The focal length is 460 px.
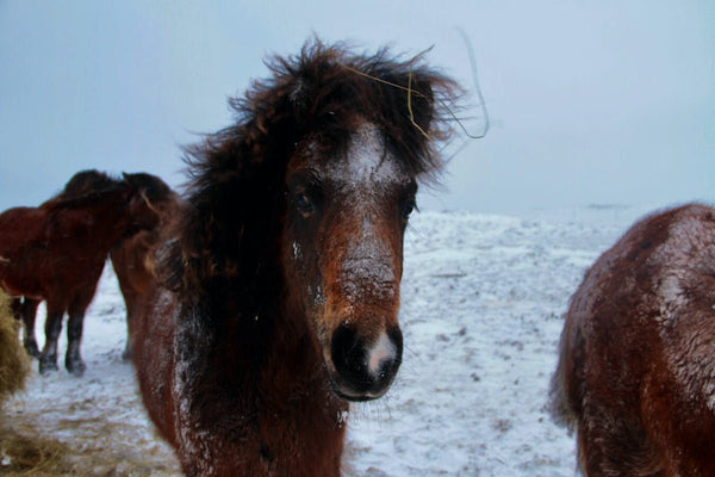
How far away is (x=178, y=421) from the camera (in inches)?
79.9

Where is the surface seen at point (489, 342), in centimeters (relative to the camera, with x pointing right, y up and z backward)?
(181, -143, -634)

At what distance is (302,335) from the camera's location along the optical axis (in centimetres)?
202

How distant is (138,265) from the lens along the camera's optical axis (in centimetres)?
599

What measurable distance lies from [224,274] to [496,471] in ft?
9.43

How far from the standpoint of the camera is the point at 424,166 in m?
2.13

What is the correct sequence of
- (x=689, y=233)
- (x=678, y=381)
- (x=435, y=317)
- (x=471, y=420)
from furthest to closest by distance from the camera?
(x=435, y=317) > (x=471, y=420) > (x=689, y=233) > (x=678, y=381)

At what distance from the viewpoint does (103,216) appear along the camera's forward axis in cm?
673

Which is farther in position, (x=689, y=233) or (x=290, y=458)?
(x=689, y=233)

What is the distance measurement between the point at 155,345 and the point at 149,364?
187 mm

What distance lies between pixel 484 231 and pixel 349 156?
12693mm

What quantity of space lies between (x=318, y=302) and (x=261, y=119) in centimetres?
85

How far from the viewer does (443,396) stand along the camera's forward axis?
195 inches

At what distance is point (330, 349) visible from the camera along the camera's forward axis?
57.3 inches

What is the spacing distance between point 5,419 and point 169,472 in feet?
7.00

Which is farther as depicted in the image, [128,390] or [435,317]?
[435,317]

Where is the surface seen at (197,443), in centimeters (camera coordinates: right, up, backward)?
(-66, -85, -191)

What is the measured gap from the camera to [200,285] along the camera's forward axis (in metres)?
2.08

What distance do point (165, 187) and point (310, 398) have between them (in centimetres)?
502

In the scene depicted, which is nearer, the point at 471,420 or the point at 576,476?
the point at 576,476

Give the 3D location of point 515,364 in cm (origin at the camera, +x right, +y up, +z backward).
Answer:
(195, -155, -568)

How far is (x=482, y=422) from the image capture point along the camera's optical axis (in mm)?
4391

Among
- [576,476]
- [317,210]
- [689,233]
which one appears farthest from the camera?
[576,476]
